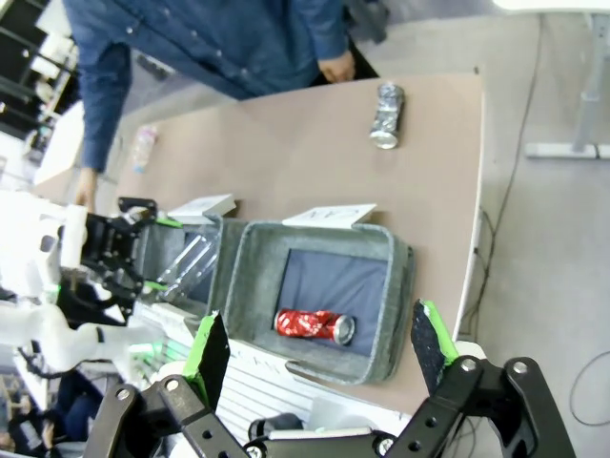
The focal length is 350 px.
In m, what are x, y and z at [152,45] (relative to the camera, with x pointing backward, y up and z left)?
(-0.694, 0.458, 0.368)

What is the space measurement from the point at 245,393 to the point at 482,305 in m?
0.952

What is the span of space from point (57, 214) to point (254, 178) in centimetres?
45.3

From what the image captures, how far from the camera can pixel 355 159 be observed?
0.647m

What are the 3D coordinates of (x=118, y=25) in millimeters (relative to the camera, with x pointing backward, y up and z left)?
(-607, 479, 427)

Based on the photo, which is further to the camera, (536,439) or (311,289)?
(311,289)

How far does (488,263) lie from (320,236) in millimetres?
948

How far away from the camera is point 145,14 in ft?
1.999

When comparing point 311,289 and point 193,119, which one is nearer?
point 311,289

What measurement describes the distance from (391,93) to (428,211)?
225 millimetres

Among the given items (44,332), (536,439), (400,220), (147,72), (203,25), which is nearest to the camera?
(536,439)

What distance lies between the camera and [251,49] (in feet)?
2.479

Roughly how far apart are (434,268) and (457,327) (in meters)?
0.100

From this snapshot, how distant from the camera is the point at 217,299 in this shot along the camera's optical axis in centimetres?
64.5

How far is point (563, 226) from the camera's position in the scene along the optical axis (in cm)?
109.8

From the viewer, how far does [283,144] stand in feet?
2.488

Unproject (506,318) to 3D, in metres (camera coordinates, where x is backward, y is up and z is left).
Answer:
(-1.154, -0.318, -0.772)

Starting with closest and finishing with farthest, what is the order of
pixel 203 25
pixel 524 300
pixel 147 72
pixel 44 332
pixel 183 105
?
pixel 203 25 < pixel 44 332 < pixel 524 300 < pixel 183 105 < pixel 147 72

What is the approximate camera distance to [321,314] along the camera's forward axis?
0.558 meters

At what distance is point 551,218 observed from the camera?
3.720ft

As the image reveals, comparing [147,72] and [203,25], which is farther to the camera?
[147,72]

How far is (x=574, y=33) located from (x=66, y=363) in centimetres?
248.5

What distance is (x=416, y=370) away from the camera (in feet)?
1.607
